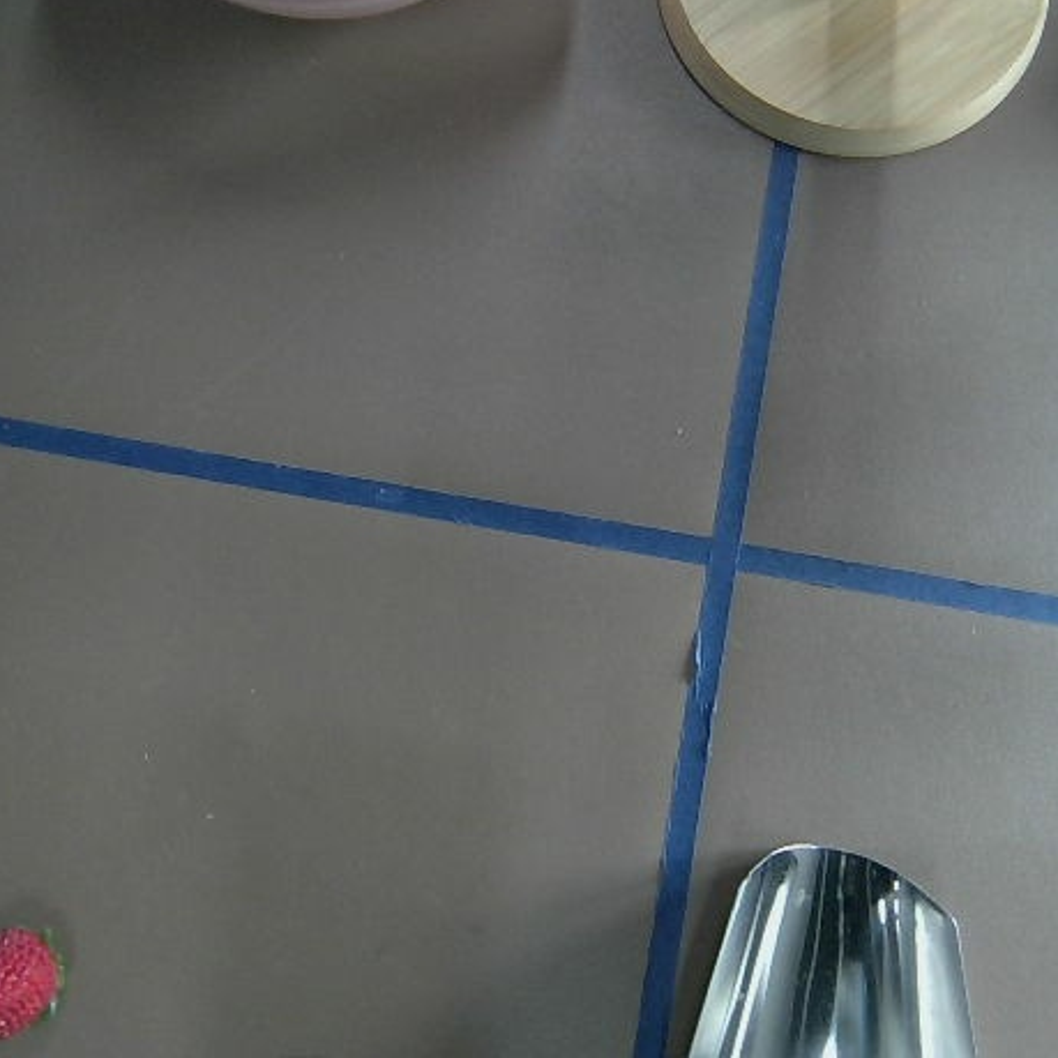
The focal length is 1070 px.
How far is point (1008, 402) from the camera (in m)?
0.389
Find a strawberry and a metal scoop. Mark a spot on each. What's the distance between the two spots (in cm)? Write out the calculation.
Strawberry: at (8, 976), depth ≈ 32.8 cm
Metal scoop: at (837, 964), depth ≈ 34.1 cm
Offset across the image ≈ 25.9 cm
Depth offset = 34.1 - 32.8 = 1.3 cm
Straight-line distance = √(offset across the image² + depth offset²) = √(25.9² + 1.3²) = 25.9 cm
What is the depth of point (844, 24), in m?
0.402
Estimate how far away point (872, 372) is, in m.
0.390
